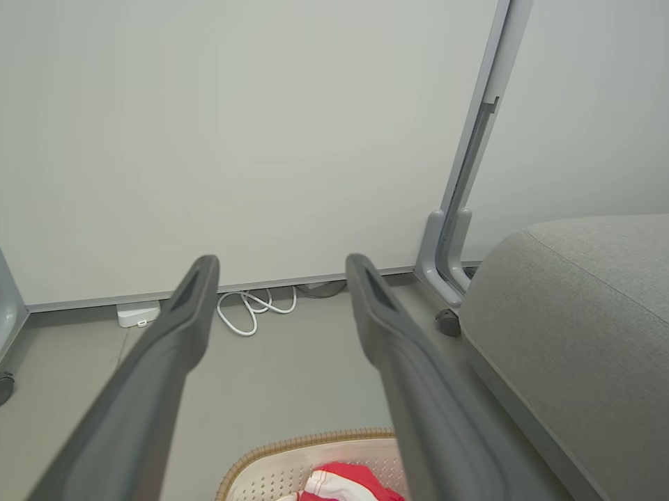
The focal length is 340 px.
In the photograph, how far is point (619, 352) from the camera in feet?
1.41

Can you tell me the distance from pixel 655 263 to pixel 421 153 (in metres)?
0.43

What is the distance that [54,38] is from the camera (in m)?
0.44

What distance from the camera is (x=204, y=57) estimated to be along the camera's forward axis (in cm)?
52.7

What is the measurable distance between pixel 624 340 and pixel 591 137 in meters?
0.67

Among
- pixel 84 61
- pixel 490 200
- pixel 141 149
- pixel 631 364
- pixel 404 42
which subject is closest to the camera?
pixel 631 364

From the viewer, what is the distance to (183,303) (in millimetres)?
89

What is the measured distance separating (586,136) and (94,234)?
1.14 metres

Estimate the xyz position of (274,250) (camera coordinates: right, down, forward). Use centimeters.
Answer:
(-13.6, 0.1, 76.8)

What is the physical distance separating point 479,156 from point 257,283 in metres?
0.59

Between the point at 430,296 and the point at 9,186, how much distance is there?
965mm

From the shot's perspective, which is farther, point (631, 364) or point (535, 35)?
point (535, 35)

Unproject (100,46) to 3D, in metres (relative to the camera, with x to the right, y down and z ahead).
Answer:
(-0.360, -0.317, 0.470)

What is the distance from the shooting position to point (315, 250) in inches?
31.70

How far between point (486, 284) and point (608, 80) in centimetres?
60.0

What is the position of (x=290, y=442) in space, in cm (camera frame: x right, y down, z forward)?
(-5.3, 23.3, 41.5)

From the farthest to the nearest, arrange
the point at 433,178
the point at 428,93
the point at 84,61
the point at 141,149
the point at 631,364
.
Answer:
the point at 433,178 → the point at 428,93 → the point at 141,149 → the point at 84,61 → the point at 631,364

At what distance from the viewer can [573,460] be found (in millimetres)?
478

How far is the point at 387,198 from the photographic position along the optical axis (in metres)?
0.79

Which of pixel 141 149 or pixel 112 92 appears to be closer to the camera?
pixel 112 92

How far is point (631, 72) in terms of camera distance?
819 millimetres

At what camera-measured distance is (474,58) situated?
68.7cm

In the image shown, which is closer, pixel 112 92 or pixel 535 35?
pixel 112 92
